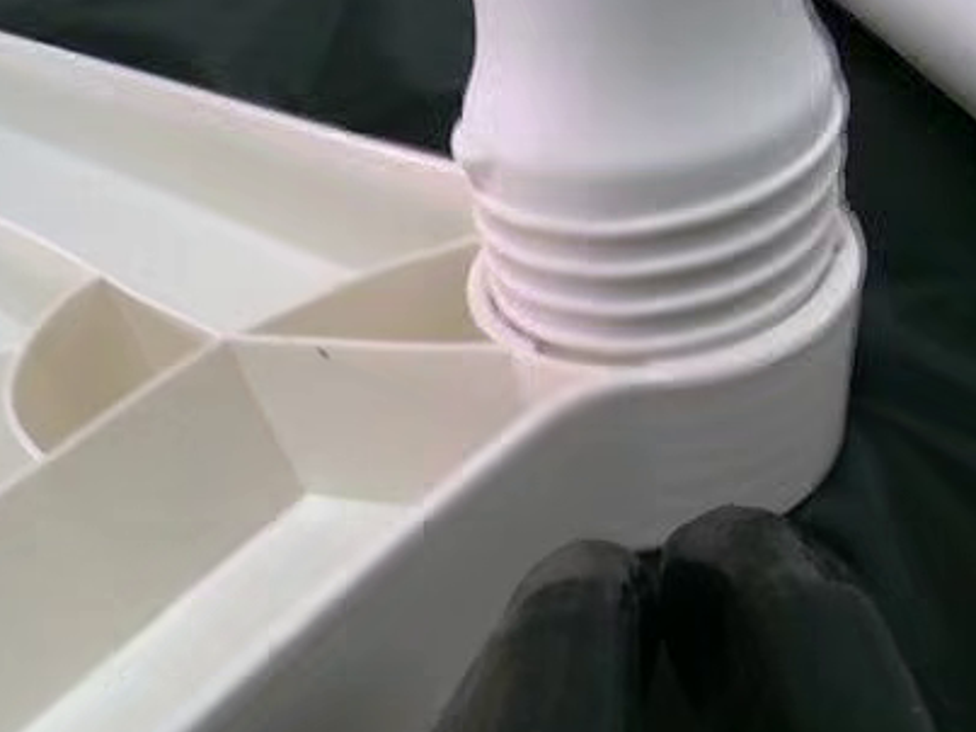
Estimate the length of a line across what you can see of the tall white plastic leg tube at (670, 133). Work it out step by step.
Real size ≈ 4.6 cm
Endpoints: (456, 133), (841, 133)
Size in pixels = 841 − 456 = 385 px
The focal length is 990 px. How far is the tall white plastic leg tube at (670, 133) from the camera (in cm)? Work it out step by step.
Distance = focal length × real size / size in pixels = 990 × 4.6 / 385 = 11.8 cm
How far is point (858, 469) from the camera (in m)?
0.150
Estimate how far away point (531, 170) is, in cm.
11.2
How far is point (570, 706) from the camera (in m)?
0.063
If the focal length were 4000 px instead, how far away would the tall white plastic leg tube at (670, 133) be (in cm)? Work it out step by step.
Distance = focal length × real size / size in pixels = 4000 × 4.6 / 385 = 47.8 cm
